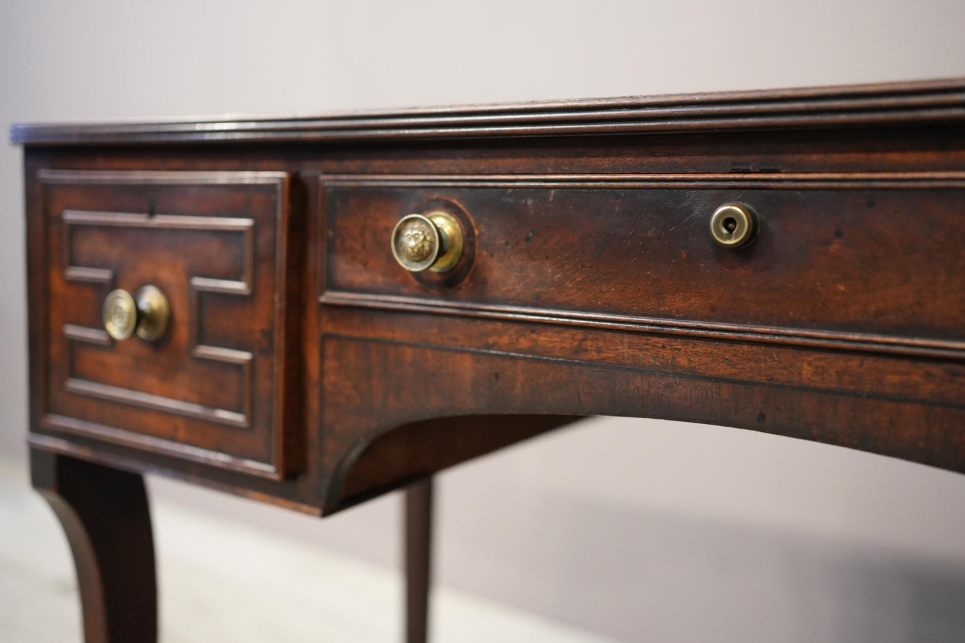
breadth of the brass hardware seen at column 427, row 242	1.3 in.
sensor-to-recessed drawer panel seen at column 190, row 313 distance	34.4 in.
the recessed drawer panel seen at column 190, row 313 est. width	6.4 in.
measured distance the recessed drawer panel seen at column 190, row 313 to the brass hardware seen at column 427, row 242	7.9 in.
